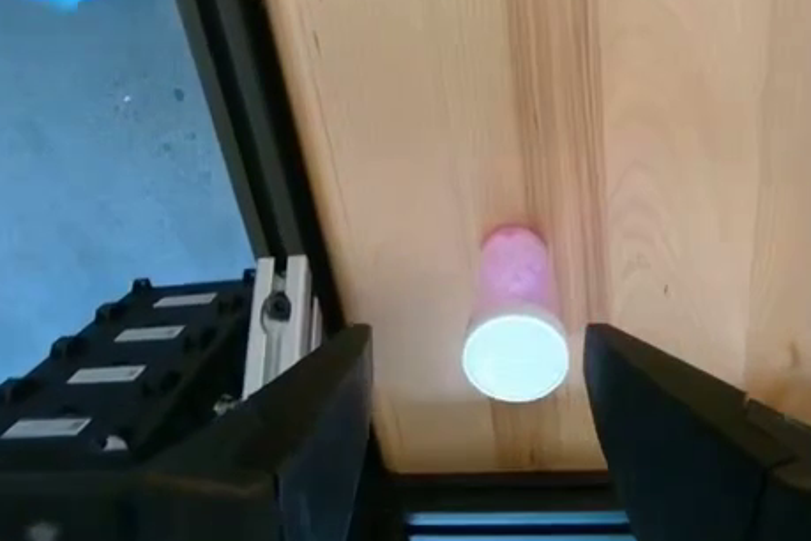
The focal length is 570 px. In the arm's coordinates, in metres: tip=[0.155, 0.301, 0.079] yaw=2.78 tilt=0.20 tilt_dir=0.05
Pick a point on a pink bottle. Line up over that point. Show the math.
Pink bottle: at (516, 313)
Where the gripper would land: (518, 184)
Error right in the picture ≈ 0.004 m
Error up in the picture ≈ -0.013 m
Picture right, in the arm's axes = (cos(yaw), sin(yaw)) = (cos(2.78), sin(2.78)) = (-0.935, 0.354)
Picture up, in the arm's axes = (-sin(yaw), cos(yaw)) = (-0.354, -0.935)
Move = error right × picture right + error up × picture up = 0.004 × (-0.935, 0.354) + (-0.013) × (-0.354, -0.935) = (0.001, 0.014) m
Target = tip + move = (0.155, 0.301) + (0.001, 0.014) = (0.156, 0.315) m
Distance to move = √(0.001² + 0.014²) = 0.014 m
Lined up to begin with (within 0.02 m)? 0.014 < 0.02, so yes
